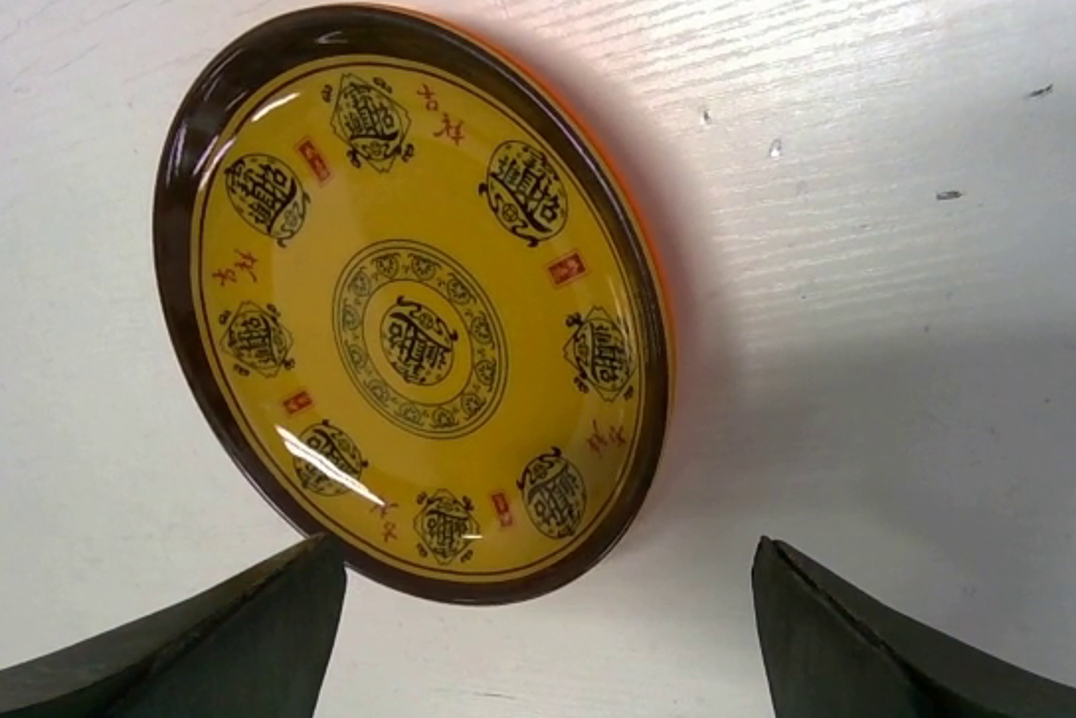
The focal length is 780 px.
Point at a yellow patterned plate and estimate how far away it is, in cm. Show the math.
Pixel: (414, 299)
Opposite edges: (273, 20), (556, 587)
Apparent size = √((556 − 273)² + (587 − 20)²) = 634 px
True size ≈ 14.7 cm
Distance from the camera = focal length × true size ÷ apparent size = 780 × 14.7 ÷ 634 = 18.1 cm
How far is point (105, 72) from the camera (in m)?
0.216
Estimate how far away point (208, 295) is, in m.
0.220
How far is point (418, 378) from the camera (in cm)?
21.1
